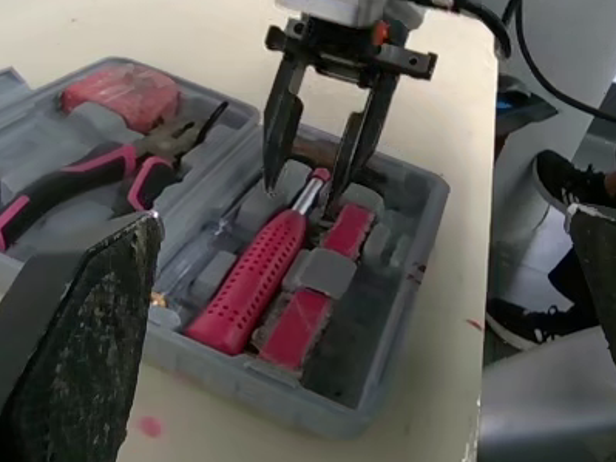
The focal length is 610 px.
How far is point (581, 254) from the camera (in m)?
0.103
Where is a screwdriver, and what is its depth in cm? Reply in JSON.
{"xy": [224, 326], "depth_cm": 22.5}
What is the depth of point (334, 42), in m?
0.292
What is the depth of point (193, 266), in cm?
25.5
